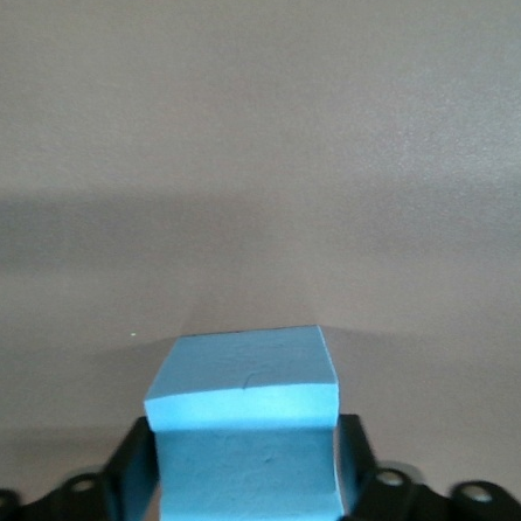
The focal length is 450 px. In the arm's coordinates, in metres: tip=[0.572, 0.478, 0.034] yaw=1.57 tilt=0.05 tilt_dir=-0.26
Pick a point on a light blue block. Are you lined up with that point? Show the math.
Light blue block: at (243, 454)
Going straight down, the gripper lands at: (248, 433)
Offset right in the picture ≈ 0.000 m
Offset up in the picture ≈ 0.005 m, ignoring height (the point only appears below the landing spot because of the viewpoint)
Picture right, in the arm's axes = (cos(yaw), sin(yaw)) = (cos(1.57), sin(1.57)) = (0.001, 1.000)
Picture up, in the arm's axes = (-sin(yaw), cos(yaw)) = (-1.000, 0.001)
Move = offset right * picture right + offset up * picture up = 0.000 * (0.001, 1.000) + 0.005 * (-1.000, 0.001) = (-0.005, 0.000) m
Target = tip + move = (0.572, 0.478) + (-0.005, 0.000) = (0.567, 0.478) m
Distance to move = sqrt((-0.005)^2 + 0.000^2) = 0.005 m
Lined up (within 0.02 m)? 0.005 < 0.02, so yes
